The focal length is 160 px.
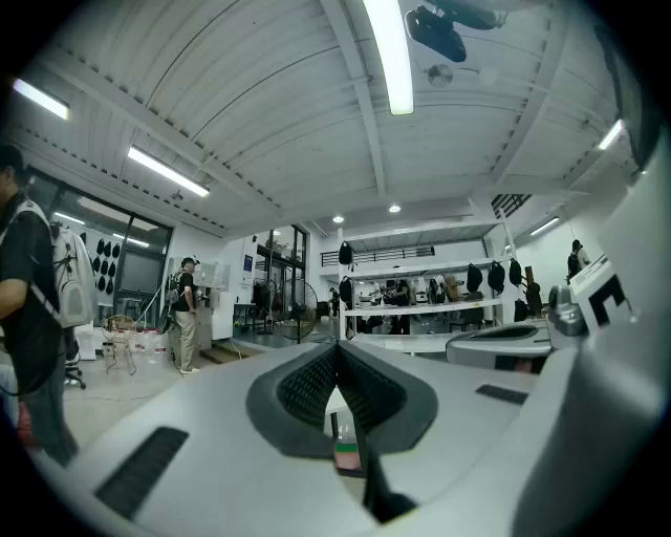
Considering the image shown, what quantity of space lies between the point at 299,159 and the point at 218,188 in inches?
59.12

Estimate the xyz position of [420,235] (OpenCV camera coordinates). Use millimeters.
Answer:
(1012, -338, 1702)

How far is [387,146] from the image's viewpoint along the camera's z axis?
5.206ft

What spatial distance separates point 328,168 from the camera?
1.982m

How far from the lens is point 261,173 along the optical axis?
6.452 feet

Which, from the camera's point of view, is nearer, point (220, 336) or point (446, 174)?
point (446, 174)

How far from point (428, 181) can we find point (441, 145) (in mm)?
656

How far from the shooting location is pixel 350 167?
6.428 ft

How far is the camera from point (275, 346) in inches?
108.94

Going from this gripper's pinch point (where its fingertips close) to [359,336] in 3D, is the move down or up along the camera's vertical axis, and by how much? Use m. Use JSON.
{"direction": "down", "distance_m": 0.890}

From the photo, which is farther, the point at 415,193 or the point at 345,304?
the point at 415,193

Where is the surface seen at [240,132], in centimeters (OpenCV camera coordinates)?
(-103.1, -145.1, 128.3)

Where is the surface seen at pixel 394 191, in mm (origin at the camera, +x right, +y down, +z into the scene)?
(936, -1135, 2245)

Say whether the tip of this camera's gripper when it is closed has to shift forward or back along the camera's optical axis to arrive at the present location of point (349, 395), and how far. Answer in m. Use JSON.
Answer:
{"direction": "back", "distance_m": 0.027}

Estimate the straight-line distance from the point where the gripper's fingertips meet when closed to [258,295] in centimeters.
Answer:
502.6

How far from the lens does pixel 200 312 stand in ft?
8.079

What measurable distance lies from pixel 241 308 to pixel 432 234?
14.560 feet

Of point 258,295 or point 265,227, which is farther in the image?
point 258,295

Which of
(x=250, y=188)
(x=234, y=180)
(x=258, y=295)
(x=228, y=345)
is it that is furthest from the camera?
(x=258, y=295)

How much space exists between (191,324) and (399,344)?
9.045 feet

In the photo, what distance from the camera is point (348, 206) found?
2.518 m

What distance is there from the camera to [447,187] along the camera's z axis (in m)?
1.980

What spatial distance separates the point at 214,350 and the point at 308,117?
154.24 inches

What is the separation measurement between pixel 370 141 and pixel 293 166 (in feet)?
3.527

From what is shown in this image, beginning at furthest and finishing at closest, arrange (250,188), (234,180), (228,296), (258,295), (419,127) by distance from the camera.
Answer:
(258,295) > (228,296) > (250,188) > (234,180) > (419,127)

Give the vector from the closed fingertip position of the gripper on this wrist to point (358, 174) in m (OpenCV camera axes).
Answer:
(0.333, -1.352, 1.985)

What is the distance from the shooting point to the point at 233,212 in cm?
287.9
